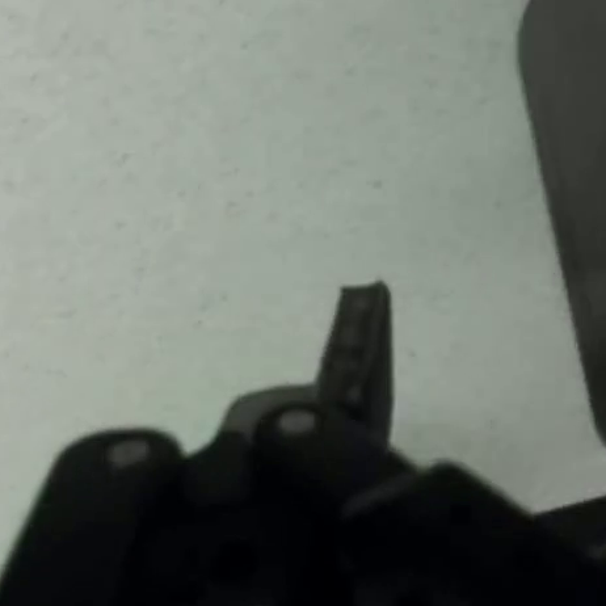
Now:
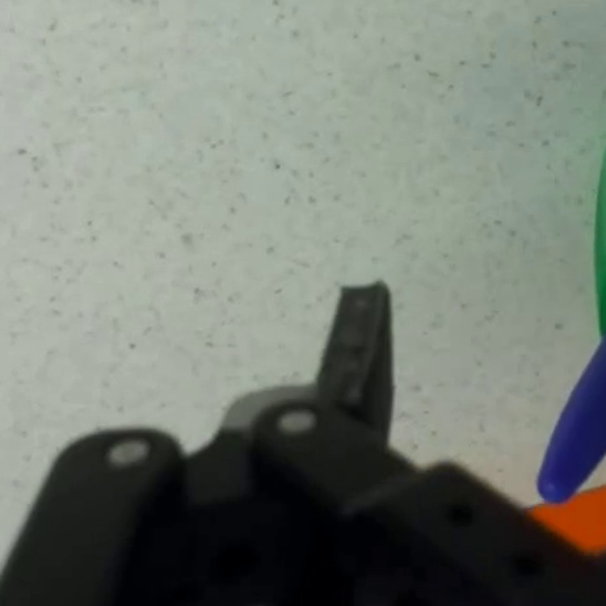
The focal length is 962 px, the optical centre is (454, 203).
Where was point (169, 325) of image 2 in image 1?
out of view
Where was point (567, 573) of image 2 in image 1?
on the gripper
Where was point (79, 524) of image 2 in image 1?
on the gripper
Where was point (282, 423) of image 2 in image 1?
on the gripper
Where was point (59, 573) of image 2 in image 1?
on the gripper
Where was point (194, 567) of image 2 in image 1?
on the gripper
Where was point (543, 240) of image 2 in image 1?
hidden
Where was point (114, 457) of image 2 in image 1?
on the gripper
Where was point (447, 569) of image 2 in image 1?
on the gripper
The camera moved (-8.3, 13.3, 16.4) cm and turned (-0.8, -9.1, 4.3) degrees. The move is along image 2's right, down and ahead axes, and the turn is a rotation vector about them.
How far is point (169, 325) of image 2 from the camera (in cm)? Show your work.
In image 1: out of view, so can't triangulate
Depth ≈ 30.6 cm
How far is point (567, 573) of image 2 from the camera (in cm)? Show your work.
In image 1: it moves with the camera, so can't triangulate
Depth ≈ 8.4 cm
